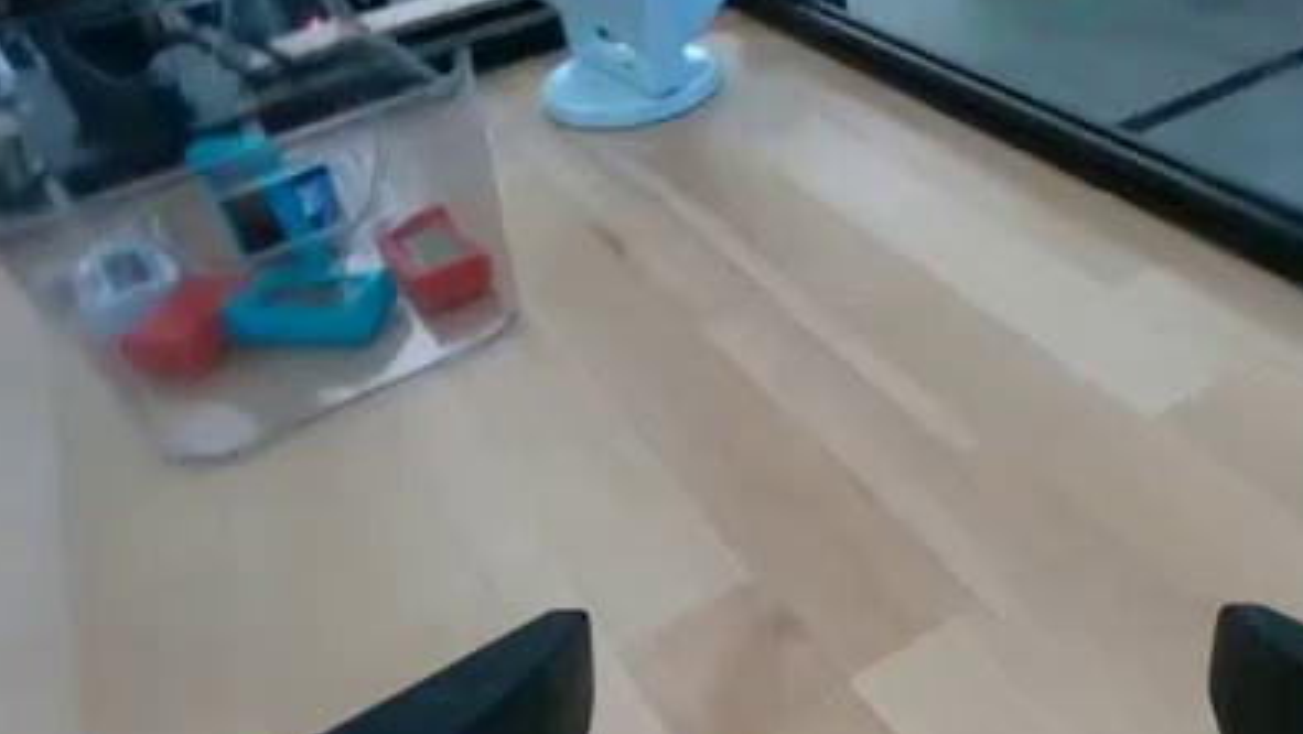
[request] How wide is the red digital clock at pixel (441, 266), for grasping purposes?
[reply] About 0.034 m
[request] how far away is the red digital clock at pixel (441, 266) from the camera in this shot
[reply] About 0.435 m
